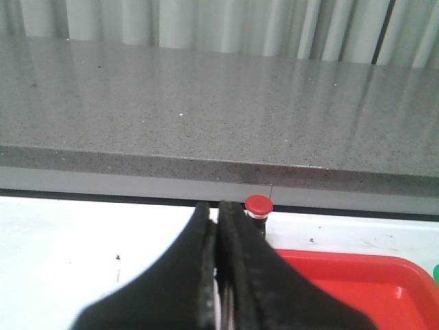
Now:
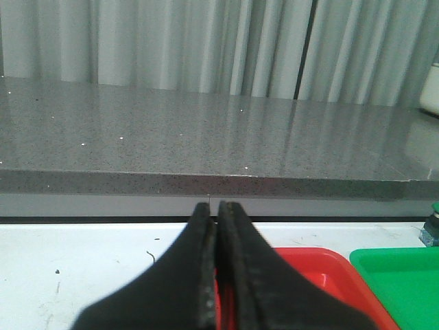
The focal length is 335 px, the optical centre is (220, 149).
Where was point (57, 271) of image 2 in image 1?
[117, 257]
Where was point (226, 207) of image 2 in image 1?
on the gripper
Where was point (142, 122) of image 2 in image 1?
[202, 94]
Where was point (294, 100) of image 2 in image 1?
[372, 65]
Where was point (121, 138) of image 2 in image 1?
[181, 115]
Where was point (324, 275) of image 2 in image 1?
[399, 288]
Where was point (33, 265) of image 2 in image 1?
[95, 248]
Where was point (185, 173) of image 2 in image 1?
[247, 161]
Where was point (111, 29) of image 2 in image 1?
out of view
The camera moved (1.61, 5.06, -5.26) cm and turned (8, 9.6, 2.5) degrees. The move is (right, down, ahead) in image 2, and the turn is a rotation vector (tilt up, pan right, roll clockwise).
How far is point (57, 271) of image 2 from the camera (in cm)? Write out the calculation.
In image 1: (117, 257)
Lens distortion: small
Without the rotation = (117, 257) rotated by (-8, -9.6, -2.5) degrees = (49, 328)
Parallax in y = 328 - 271 = 57 px
Pixels from centre = 328 - 149 = 179 px
Depth = (focal length · move down - pixels from centre · move ahead) / parallax = (335 · 5.06 - 179 · (-5.26)) / 57 = (1695.1 - (-941.54)) / 57 = 2636.64 / 57 = 46.3 cm
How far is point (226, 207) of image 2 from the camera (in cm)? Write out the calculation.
In image 1: it moves with the camera, so can't triangulate
Depth ≈ 11.6 cm
